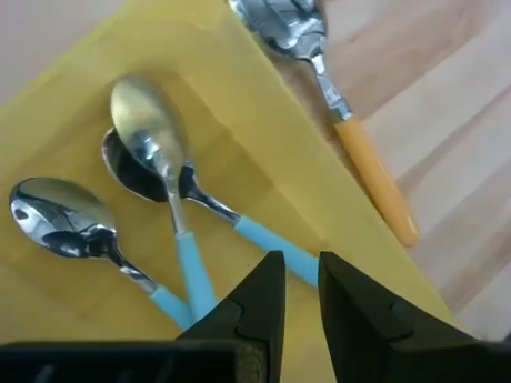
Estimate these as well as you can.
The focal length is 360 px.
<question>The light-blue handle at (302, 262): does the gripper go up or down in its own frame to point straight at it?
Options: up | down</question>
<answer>down</answer>
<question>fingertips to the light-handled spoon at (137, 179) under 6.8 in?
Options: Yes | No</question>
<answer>Yes</answer>
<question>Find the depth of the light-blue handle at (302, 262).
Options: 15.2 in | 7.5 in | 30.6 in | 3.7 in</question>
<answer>7.5 in</answer>
